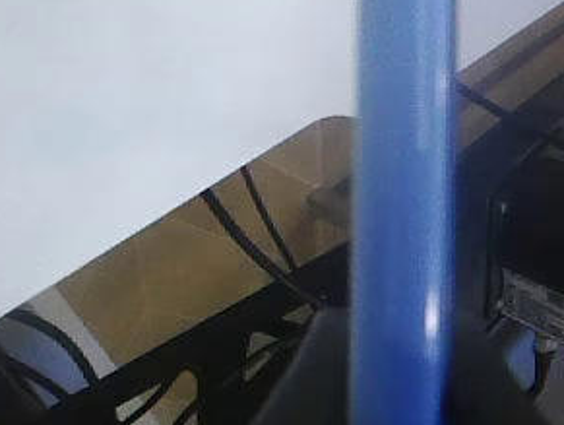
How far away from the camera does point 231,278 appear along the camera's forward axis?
161.2 cm

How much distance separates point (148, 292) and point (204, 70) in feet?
3.851

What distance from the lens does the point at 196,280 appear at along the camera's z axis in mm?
1558

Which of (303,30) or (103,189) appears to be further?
(303,30)

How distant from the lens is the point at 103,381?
0.555 metres

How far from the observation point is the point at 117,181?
12.86 inches

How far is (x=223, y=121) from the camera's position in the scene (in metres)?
0.354

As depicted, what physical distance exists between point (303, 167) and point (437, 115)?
156.9cm

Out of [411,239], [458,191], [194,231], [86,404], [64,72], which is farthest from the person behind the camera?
[194,231]

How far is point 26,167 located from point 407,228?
0.760ft

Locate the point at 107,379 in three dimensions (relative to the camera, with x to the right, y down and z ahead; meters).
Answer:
(-0.096, 0.092, 0.555)

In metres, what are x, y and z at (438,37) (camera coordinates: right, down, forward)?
(0.014, -0.015, 0.081)

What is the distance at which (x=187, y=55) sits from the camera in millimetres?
326

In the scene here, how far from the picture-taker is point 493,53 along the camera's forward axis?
496mm

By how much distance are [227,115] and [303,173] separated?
1.306 m

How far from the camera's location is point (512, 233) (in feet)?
1.627

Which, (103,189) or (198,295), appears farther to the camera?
(198,295)

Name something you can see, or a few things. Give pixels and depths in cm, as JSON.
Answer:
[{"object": "scissors", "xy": [406, 84], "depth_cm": 8.1}]
